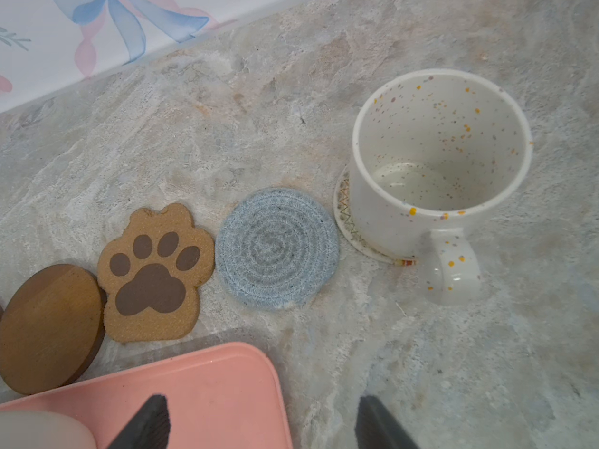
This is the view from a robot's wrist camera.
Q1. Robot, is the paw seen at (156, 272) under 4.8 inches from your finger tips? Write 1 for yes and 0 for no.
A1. 0

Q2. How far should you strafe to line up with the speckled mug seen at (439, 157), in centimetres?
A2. Right: 13.9 centimetres

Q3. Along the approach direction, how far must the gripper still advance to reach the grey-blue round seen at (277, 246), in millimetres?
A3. About 178 millimetres

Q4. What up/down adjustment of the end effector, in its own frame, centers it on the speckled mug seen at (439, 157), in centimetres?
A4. Up: 2.4 centimetres

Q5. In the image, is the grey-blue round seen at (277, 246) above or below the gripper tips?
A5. Above

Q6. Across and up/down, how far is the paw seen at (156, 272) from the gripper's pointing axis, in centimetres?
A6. Left: 9.3 centimetres, then down: 7.6 centimetres

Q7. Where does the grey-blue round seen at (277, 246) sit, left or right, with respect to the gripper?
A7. Right

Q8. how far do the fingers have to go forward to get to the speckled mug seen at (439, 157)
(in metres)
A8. About 0.178 metres

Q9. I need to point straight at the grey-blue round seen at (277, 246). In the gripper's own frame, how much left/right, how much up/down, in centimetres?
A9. Right: 1.6 centimetres, then down: 4.8 centimetres

